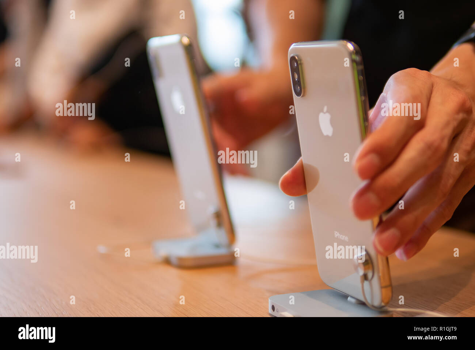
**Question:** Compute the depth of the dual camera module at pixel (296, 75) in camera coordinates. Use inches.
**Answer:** approx. 16.9 in

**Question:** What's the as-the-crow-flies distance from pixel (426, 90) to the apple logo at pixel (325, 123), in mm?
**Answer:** approx. 57 mm

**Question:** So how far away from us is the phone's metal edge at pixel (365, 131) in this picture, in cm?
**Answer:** approx. 39.3 cm

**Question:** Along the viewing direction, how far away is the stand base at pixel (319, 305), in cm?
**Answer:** approx. 43.8 cm

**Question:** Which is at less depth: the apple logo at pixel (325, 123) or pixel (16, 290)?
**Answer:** the apple logo at pixel (325, 123)

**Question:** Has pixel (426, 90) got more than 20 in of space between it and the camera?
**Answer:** nope

